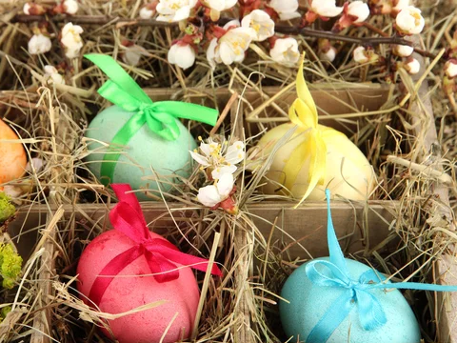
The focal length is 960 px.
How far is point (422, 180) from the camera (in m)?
0.436
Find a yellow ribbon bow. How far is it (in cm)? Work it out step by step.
Location: (312, 140)
Edge pixels: (303, 52), (305, 199)
Apparent size = sqrt((305 - 303)^2 + (199 - 52)^2) = 147 px
Actual size ≈ 6.8 cm
Depth = focal length * actual size / apparent size = 960 * 6.8 / 147 = 44.4 cm
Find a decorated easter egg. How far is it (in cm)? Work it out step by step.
Location: (311, 155)
Edge pixels: (275, 127), (365, 199)
Apparent size = sqrt((365 - 275)^2 + (199 - 127)^2) = 115 px
Actual size ≈ 5.3 cm
Depth = focal length * actual size / apparent size = 960 * 5.3 / 115 = 44.2 cm
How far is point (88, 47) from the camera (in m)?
0.514
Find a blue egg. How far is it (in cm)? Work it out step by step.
Location: (350, 326)
Edge pixels: (282, 300), (418, 326)
Apparent size = sqrt((418 - 282)^2 + (326 - 300)^2) = 138 px
Actual size ≈ 5.7 cm
Depth = focal length * actual size / apparent size = 960 * 5.7 / 138 = 39.7 cm
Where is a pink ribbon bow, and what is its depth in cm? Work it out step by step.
Location: (143, 247)
Edge pixels: (109, 220), (220, 274)
Apparent size = sqrt((220 - 109)^2 + (274 - 220)^2) = 123 px
Actual size ≈ 5.1 cm
Depth = focal length * actual size / apparent size = 960 * 5.1 / 123 = 39.8 cm
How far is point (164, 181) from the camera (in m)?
0.431
